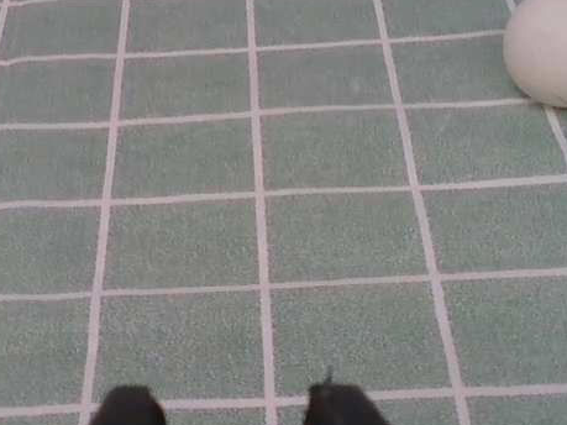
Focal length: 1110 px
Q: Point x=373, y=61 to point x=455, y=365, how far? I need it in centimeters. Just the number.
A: 13.6
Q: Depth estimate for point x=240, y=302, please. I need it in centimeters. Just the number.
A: 31.5
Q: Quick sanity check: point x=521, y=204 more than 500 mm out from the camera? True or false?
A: false
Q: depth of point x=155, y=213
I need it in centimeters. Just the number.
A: 34.2
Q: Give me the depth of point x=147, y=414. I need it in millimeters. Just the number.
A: 107
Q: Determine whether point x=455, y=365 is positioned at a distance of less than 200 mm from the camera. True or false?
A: false
